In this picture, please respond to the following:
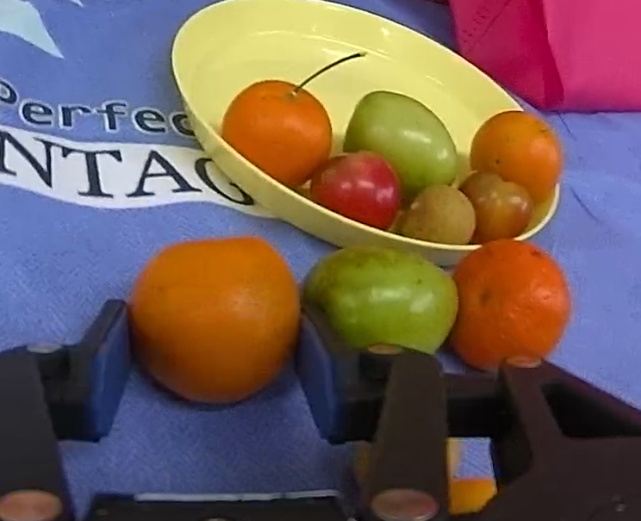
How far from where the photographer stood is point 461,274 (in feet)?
0.62

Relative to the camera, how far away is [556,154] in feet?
0.86

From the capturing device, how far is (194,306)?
13.5 cm

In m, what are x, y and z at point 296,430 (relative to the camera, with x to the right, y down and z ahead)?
(-0.005, 0.044, 0.161)

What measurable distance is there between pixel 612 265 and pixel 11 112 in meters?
0.26

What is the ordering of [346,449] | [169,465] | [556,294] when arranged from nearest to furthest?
[169,465] → [346,449] → [556,294]

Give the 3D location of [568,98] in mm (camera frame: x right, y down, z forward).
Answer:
(154, -93, 364)

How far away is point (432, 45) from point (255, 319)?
0.835 ft

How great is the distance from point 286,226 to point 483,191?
0.260 feet

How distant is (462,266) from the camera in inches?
7.51

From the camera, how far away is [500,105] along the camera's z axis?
32.5 cm

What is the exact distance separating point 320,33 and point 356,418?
272 mm

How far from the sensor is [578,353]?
22.0 cm

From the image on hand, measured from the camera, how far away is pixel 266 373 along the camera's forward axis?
0.475 feet

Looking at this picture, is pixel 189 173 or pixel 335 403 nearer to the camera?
pixel 335 403

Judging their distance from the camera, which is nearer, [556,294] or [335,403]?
[335,403]

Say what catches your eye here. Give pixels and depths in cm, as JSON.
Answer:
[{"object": "green fruit", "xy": [384, 299], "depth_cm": 16.3}, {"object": "yellow bowl", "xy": [276, 35], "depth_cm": 32.1}, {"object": "darker orange", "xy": [510, 303], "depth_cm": 17.7}]

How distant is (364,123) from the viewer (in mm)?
237
